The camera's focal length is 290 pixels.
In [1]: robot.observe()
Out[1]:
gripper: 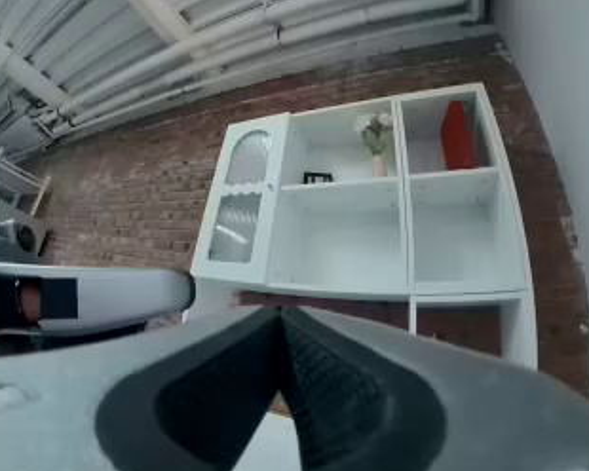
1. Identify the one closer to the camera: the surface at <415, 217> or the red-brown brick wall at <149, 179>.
surface at <415, 217>
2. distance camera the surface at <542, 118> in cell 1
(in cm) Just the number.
93.9
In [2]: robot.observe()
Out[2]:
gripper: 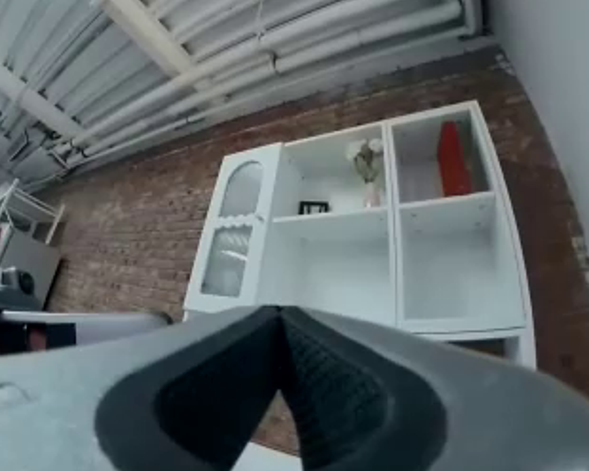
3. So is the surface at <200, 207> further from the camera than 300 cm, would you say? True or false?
False.
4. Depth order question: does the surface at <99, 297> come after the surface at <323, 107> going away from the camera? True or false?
True.
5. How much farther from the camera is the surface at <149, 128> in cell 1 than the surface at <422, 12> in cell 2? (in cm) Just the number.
114.9
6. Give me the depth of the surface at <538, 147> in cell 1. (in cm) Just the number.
94.3
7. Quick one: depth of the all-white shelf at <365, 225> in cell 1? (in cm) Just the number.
107.7
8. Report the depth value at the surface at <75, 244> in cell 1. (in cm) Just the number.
204.3
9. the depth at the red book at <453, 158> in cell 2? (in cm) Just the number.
76.4
